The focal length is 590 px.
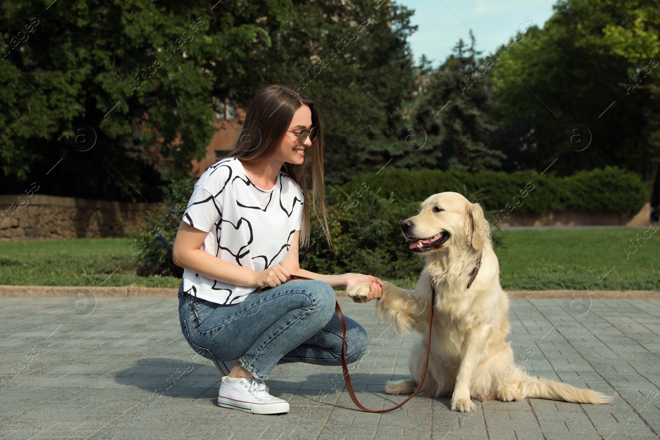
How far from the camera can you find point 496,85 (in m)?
46.5

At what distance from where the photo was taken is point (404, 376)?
4590mm

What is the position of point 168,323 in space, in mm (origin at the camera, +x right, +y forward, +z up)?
(-1851, 6734, -1191)

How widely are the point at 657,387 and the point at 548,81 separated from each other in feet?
131

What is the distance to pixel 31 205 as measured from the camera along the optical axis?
2039cm

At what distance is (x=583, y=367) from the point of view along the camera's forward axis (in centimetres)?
478

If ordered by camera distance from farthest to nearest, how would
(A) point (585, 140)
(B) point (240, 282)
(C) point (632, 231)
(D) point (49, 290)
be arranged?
1. (A) point (585, 140)
2. (C) point (632, 231)
3. (D) point (49, 290)
4. (B) point (240, 282)

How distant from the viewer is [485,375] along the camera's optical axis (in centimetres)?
384

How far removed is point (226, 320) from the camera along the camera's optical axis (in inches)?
136

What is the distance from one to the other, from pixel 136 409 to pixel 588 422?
8.95 ft

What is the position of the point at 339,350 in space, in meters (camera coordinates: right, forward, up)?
(0.06, 3.81, -0.85)

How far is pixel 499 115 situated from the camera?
48438 millimetres

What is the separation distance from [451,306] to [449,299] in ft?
0.15

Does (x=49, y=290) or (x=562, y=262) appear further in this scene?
(x=562, y=262)

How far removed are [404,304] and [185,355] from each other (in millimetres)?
2362

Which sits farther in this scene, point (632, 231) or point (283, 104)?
point (632, 231)

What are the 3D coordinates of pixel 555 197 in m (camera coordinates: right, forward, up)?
(12.07, 31.47, 1.19)

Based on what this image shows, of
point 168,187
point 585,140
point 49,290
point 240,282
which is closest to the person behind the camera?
point 240,282

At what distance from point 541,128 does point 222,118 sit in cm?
3049

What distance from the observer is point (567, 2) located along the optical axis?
3850cm

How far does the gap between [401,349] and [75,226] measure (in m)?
20.2

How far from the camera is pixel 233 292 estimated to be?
3.52 metres
